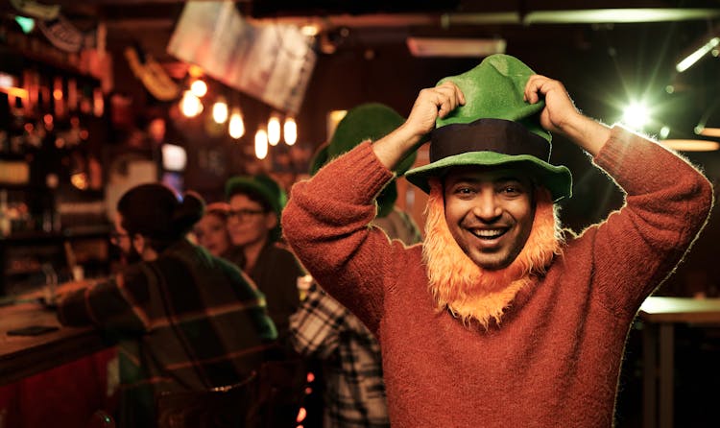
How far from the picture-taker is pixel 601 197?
5.92 meters

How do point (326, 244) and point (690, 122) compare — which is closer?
point (326, 244)

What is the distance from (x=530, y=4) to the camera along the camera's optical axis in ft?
16.3

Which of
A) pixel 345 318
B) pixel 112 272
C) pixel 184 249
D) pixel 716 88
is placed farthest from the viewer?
pixel 112 272

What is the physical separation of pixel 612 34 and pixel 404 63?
2.93m

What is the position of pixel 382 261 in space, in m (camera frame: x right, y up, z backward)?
(0.06, -0.12, -1.63)

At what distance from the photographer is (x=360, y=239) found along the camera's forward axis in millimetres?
1597

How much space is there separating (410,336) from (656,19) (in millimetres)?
4683

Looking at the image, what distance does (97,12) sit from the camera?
23.1 ft

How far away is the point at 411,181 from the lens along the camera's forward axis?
166 cm

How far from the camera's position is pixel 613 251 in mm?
1505

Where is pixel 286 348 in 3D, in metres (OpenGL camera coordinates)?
(-0.36, -0.65, -3.04)

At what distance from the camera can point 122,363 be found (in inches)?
115

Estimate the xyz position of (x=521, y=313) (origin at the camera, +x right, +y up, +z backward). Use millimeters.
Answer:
(387, -238, -1504)

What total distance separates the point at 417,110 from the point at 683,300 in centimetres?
289

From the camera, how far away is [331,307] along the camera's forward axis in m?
2.50

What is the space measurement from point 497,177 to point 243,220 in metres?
2.99

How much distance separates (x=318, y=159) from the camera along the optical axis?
2631 mm

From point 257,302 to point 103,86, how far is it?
7.25 m

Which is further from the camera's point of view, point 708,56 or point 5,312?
point 708,56

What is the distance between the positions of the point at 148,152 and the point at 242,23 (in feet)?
14.6

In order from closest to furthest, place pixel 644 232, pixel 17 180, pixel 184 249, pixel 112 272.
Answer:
pixel 644 232 < pixel 184 249 < pixel 17 180 < pixel 112 272
